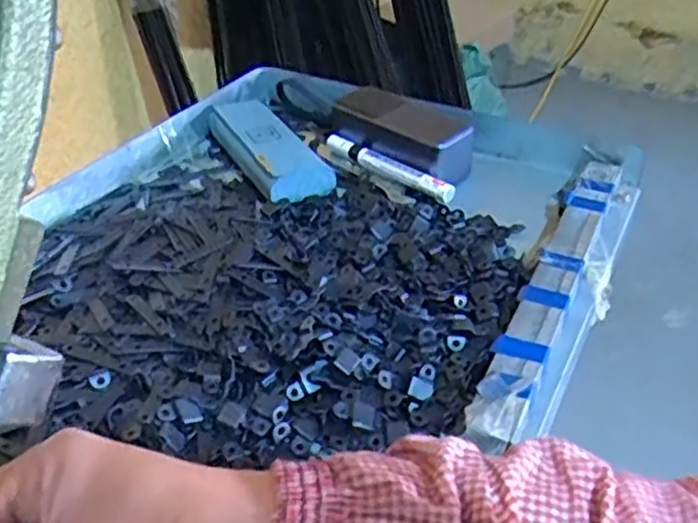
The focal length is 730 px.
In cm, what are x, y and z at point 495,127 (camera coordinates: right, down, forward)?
(13.4, -12.2, 66.7)

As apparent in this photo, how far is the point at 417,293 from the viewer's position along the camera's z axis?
0.499 meters

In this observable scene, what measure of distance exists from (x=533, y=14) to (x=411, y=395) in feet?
8.373

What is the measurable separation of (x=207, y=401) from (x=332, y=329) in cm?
8.8

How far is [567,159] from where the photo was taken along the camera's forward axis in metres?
0.651

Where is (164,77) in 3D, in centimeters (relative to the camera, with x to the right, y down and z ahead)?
(-37.2, -37.2, 149.4)

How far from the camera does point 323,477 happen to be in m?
0.297

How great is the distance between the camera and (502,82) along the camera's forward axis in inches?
102.42

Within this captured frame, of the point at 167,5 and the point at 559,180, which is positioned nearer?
the point at 559,180

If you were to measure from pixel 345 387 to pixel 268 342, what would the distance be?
0.192 ft

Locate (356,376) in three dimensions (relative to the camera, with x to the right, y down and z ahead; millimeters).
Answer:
(5, 70, 443)

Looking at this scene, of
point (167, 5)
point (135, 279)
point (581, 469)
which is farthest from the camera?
point (167, 5)

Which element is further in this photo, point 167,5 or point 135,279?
point 167,5

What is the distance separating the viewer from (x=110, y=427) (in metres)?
0.398

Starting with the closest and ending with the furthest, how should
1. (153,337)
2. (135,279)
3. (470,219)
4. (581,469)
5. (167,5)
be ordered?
(581,469) → (153,337) → (135,279) → (470,219) → (167,5)

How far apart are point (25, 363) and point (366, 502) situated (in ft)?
0.486

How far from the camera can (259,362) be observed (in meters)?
0.443

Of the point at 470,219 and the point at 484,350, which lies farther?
the point at 470,219

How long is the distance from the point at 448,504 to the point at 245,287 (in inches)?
10.19

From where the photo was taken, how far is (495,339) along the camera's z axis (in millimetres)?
462

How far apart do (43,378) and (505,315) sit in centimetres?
34.3

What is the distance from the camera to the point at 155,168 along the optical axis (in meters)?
0.660

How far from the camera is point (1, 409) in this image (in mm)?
189
